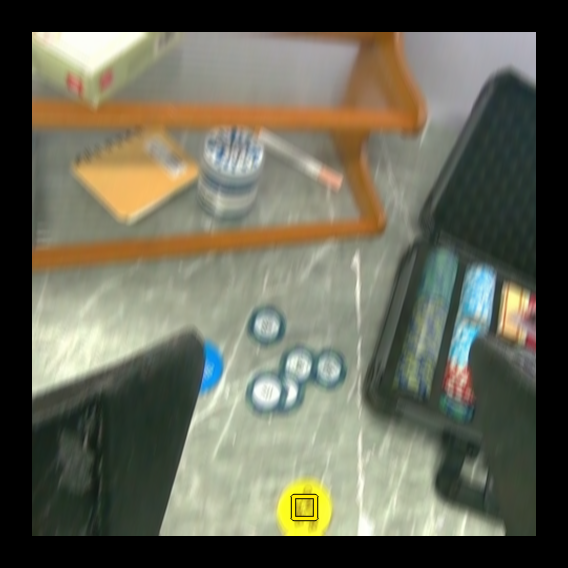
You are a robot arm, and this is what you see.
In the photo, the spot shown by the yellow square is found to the left of the gripper.
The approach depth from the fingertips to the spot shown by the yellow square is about 2.3 cm.
